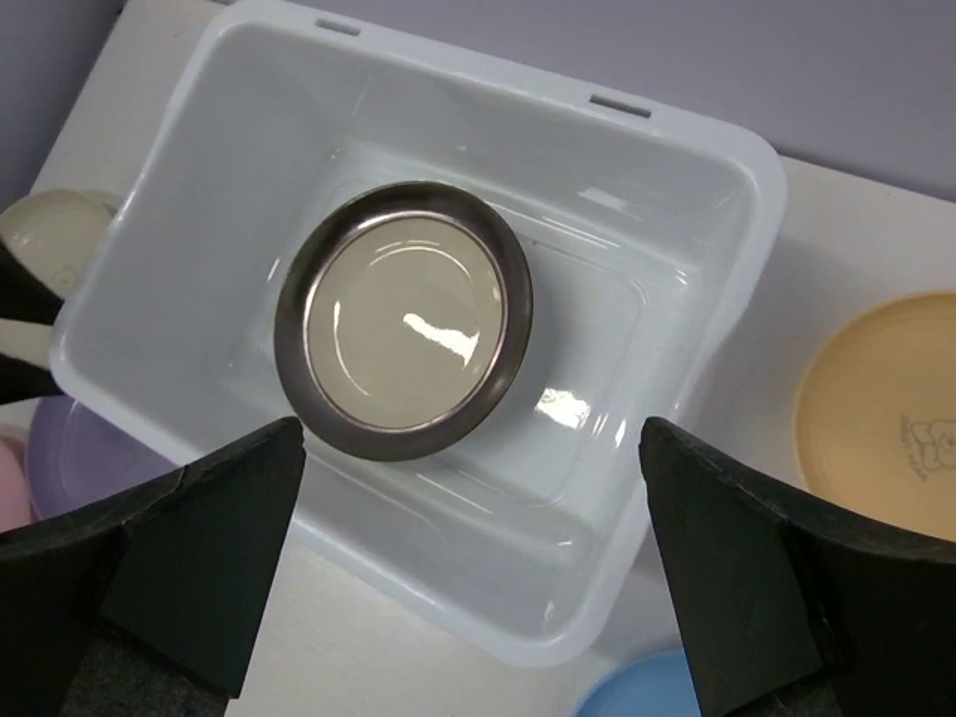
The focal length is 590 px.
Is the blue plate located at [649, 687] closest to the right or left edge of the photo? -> right
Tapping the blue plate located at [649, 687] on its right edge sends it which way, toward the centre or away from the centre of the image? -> toward the centre
